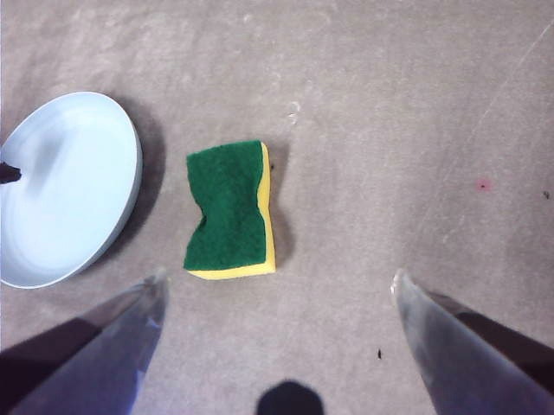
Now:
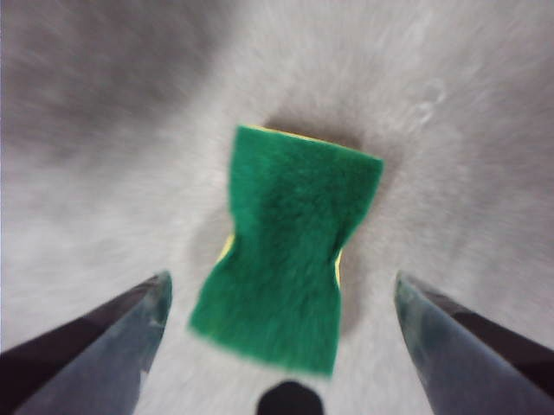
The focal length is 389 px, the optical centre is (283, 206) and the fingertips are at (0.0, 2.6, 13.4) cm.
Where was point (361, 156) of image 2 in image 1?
[248, 142]
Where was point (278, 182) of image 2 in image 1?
[211, 174]
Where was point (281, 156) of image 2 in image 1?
[209, 160]
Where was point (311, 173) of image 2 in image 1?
[225, 161]
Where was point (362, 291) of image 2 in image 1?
[290, 226]
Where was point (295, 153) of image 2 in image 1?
[215, 155]
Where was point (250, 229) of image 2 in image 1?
[207, 206]
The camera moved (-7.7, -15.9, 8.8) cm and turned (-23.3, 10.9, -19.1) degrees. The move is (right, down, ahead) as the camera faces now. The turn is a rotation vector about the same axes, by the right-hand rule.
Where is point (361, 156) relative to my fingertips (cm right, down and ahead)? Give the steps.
Same point in image 1: (248, 142)
Lens distortion: small
Corrected for the turn = (248, 142) rotated by (23.3, -10.9, 19.1) degrees = (217, -71)
Shift in y = -71 - 156 = -227 px
Pixels from centre = -71 - 206 = -277 px
Depth = (focal length * move down - pixels from centre * move ahead) / shift = (389 * (-15.9) - (-277) * 8.8) / (-227) = (-6185.1 - (-2437.6)) / (-227) = -3747.5 / (-227) = 16.5 cm
Right of the camera = (x - centre x) * depth / focal length = (361 - 283) * 16.5 / 389 = 3.3 cm
Down from the camera = (y - centre y) * depth / focal length = (156 - 206) * 16.5 / 389 = -2.1 cm
From the fingertips = (right, down, depth) - fingertips = (3.3, -2.1, 16.5) - (0.0, 2.6, 13.4) = (3.3, -4.7, 3.1) cm
If I closed now, would that point be between the fingertips? no
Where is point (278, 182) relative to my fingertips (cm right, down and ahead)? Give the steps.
Same point in image 1: (211, 174)
Lens distortion: small
Corrected for the turn = (211, 174) rotated by (23.3, -10.9, 19.1) degrees = (162, -48)
Shift in y = -48 - 182 = -230 px
Pixels from centre = -48 - 206 = -254 px
Depth = (focal length * move down - pixels from centre * move ahead) / shift = (389 * (-15.9) - (-254) * 8.8) / (-230) = (-6185.1 - (-2235.2)) / (-230) = -3949.9 / (-230) = 17.2 cm
Right of the camera = (x - centre x) * depth / focal length = (278 - 283) * 17.2 / 389 = -0.2 cm
Down from the camera = (y - centre y) * depth / focal length = (182 - 206) * 17.2 / 389 = -1.1 cm
From the fingertips = (right, down, depth) - fingertips = (-0.2, -1.1, 17.2) - (0.0, 2.6, 13.4) = (-0.2, -3.7, 3.8) cm
If I closed now, would that point be between the fingertips? no
